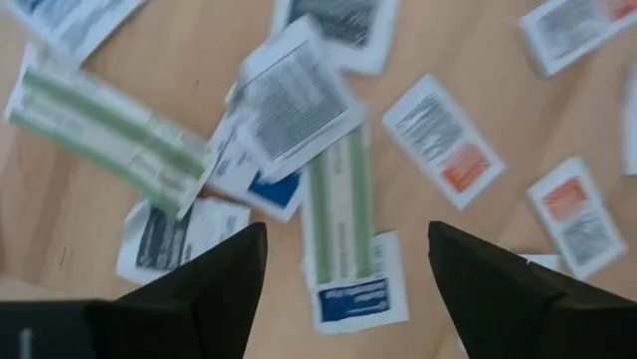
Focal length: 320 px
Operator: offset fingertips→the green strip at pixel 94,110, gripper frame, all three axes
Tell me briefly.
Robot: About 108 millimeters to the left, 38 millimeters up and 43 millimeters forward.
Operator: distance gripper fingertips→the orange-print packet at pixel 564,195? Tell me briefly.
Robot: I estimate 130 millimeters.
